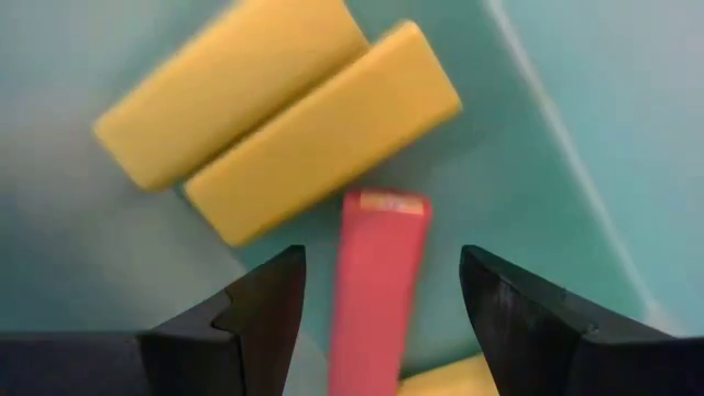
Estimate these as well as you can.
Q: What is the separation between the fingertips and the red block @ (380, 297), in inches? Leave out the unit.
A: 0.4
